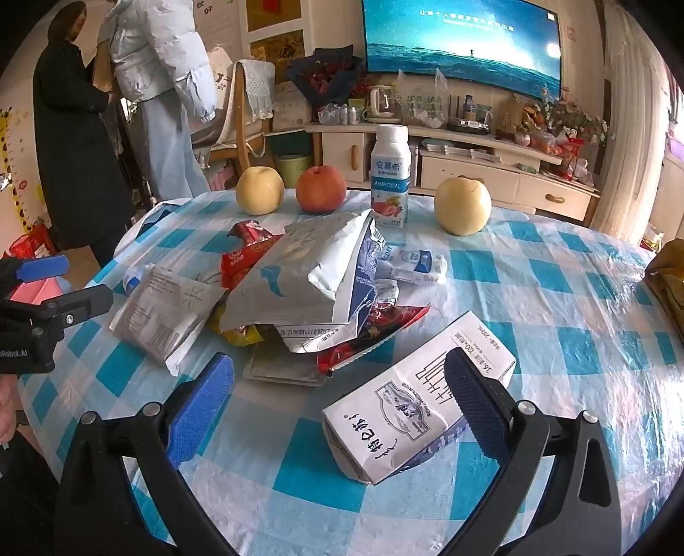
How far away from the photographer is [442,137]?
1.124 meters

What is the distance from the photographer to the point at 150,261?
1.068 ft

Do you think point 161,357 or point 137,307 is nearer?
point 161,357

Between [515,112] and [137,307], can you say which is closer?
[137,307]

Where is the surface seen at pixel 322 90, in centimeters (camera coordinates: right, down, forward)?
(-8.5, -102.2, 115.0)

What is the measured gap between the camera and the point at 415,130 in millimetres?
1141

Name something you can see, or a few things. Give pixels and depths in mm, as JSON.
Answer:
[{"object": "checked tablecloth", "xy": [555, 299], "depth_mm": 219}, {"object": "white carton", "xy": [410, 397], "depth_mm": 136}]

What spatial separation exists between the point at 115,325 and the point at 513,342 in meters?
0.411

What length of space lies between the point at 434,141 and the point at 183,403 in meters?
1.468

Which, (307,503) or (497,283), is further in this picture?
(497,283)

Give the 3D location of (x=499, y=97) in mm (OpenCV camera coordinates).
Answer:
(945, -1069, 1035)

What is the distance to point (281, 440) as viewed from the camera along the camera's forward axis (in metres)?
0.149

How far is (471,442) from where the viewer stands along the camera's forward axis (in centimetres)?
13.4

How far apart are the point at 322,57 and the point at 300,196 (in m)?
1.400

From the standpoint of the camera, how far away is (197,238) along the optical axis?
1.198 feet

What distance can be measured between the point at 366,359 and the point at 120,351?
25.5 cm

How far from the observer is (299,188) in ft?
1.220

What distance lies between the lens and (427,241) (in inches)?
12.39
